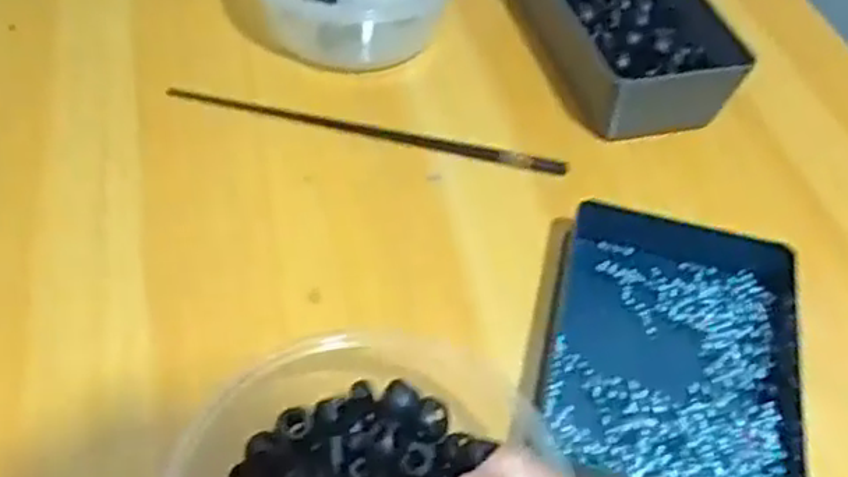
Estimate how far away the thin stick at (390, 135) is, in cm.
50.5
